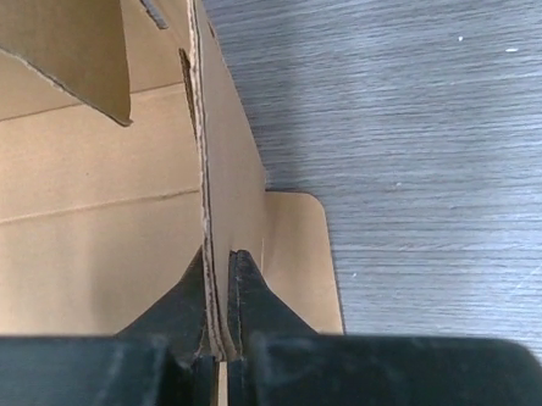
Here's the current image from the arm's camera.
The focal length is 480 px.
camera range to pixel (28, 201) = 0.264 meters
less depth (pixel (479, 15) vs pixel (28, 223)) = Pixel (479, 15)
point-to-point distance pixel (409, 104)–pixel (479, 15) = 0.047 meters
